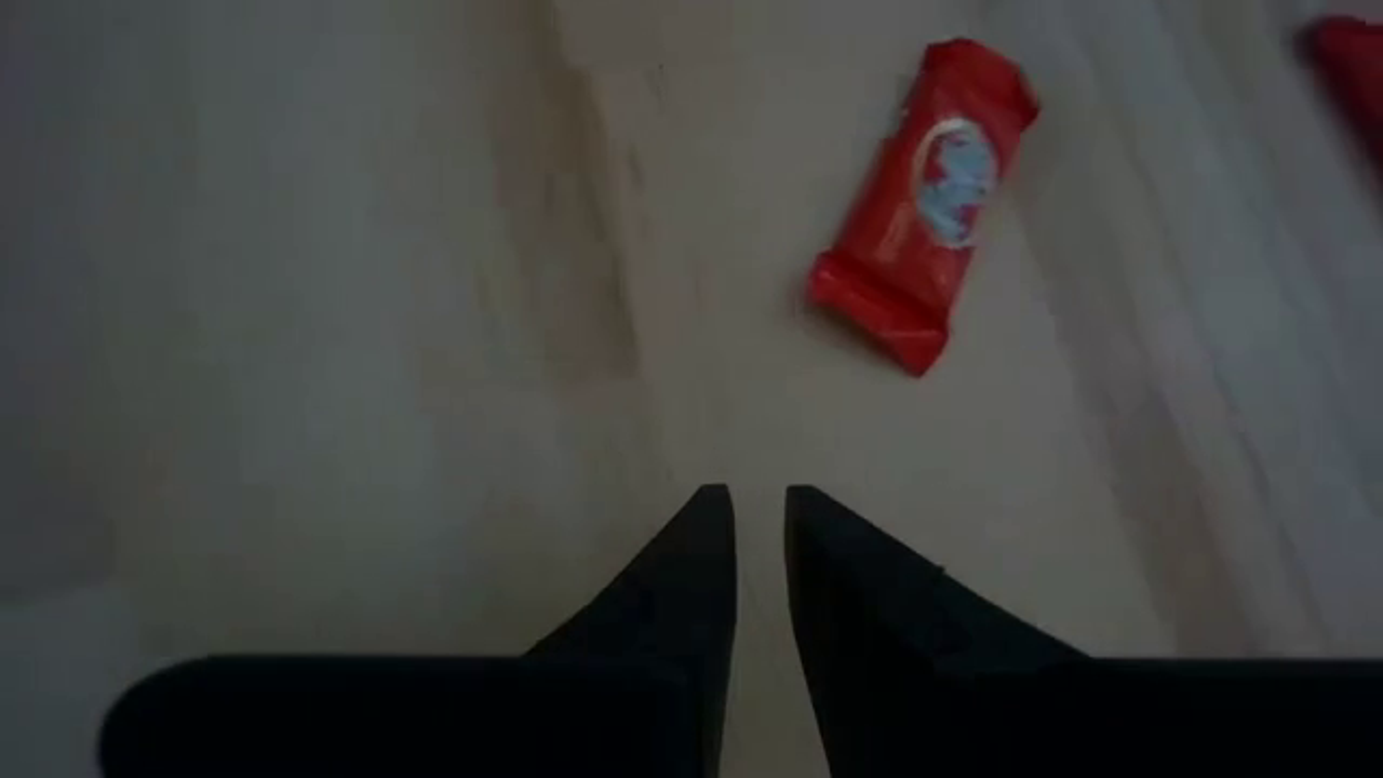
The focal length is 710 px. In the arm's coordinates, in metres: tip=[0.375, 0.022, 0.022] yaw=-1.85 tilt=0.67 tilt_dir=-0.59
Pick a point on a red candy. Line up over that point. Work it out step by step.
Red candy: pixel (887, 279)
Going straight down, the gripper lands at: (710, 531)
Offset right in the picture ≈ 0.039 m
Offset up in the picture ≈ 0.056 m
Picture right, in the arm's axes = (cos(yaw), sin(yaw)) = (cos(-1.85), sin(-1.85)) = (-0.276, -0.961)
Picture up, in the arm's axes = (-sin(yaw), cos(yaw)) = (0.961, -0.276)
Move = offset right × picture right + offset up × picture up = 0.039 × (-0.276, -0.961) + 0.056 × (0.961, -0.276) = (0.043, -0.053) m
Target = tip + move = (0.375, 0.022) + (0.043, -0.053) = (0.418, -0.031) m
Length of the move = √(0.043² + (-0.053)²) = 0.068 m
Lined up before the move (within 0.02 m)? 0.068 ≥ 0.02, so no
